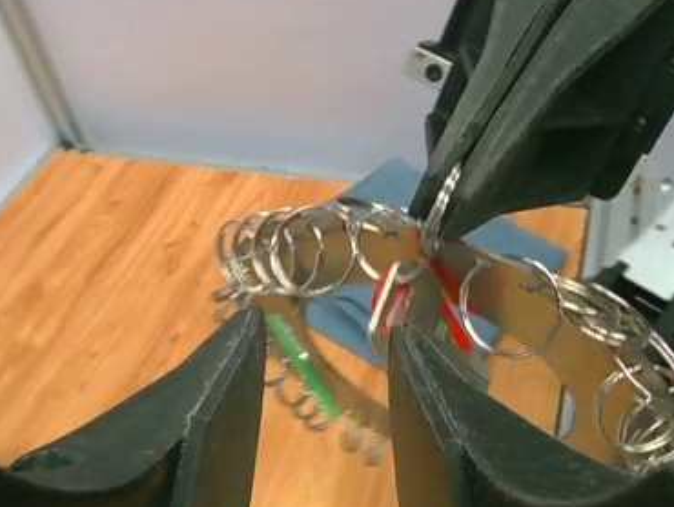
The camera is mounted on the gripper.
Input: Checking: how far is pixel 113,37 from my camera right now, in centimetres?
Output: It's 88.6 centimetres away.
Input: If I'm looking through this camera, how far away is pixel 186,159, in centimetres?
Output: The camera is 98.9 centimetres from pixel 186,159.
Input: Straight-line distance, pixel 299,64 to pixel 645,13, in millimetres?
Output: 697 millimetres or so.
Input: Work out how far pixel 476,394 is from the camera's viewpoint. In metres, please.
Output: Depth: 0.101 metres.
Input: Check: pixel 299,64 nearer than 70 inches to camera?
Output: yes
